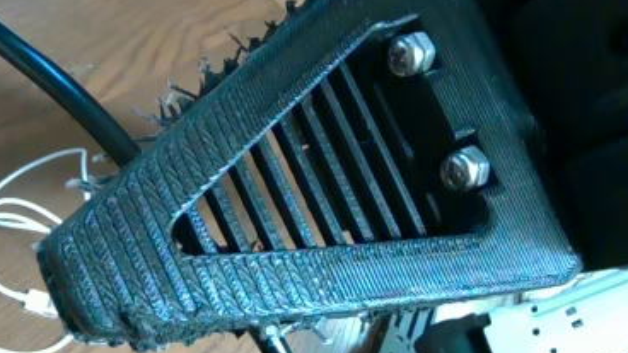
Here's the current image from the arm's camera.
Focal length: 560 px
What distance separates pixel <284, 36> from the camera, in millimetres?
approximately 83 mm
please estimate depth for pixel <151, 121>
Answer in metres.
approximately 0.601 m
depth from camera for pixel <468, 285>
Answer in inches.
approximately 3.3 in
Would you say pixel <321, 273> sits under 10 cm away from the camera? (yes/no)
yes
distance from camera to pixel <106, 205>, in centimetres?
approximately 6.9 cm
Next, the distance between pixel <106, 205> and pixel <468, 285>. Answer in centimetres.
approximately 5.3 cm
